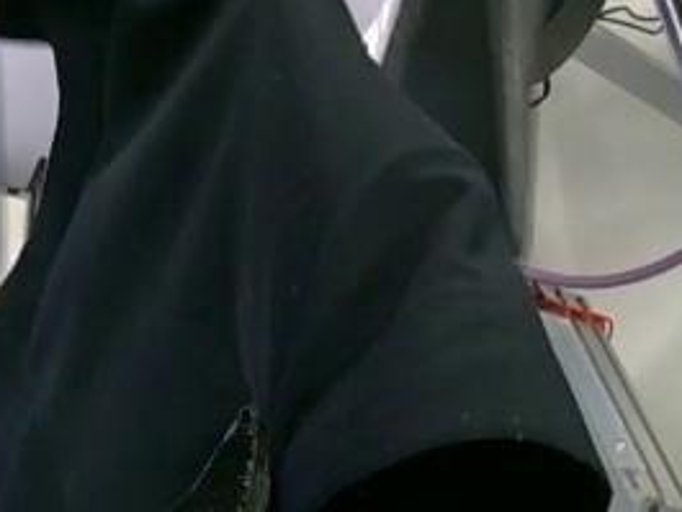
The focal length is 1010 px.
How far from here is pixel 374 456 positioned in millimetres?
109

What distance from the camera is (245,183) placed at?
0.151 metres

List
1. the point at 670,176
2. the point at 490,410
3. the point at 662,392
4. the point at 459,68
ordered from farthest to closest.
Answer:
1. the point at 662,392
2. the point at 670,176
3. the point at 459,68
4. the point at 490,410

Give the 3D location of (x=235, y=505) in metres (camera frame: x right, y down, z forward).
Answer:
(-0.011, 0.026, 0.103)

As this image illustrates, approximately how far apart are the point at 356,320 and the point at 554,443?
0.028 m

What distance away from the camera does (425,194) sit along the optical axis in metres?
0.133

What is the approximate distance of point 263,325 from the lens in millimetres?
138

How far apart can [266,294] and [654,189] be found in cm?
96.9

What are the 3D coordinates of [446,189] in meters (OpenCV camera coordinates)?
(0.014, -0.009, 0.134)

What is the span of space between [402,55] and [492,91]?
0.120ft

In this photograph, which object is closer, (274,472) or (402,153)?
(274,472)

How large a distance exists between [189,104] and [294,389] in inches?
2.33

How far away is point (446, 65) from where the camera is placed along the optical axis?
0.199 m

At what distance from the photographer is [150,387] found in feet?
0.521

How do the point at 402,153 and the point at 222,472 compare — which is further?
the point at 402,153

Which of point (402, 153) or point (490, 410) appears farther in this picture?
point (402, 153)

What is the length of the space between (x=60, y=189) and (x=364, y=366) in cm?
10.0

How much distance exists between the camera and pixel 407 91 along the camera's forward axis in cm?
21.3

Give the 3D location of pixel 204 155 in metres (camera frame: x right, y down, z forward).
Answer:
(-0.022, -0.016, 0.161)

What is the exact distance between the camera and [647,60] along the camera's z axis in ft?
2.602

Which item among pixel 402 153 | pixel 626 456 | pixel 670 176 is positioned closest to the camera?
pixel 402 153

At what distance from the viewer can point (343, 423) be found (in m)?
0.115

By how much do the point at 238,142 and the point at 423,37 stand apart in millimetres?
68
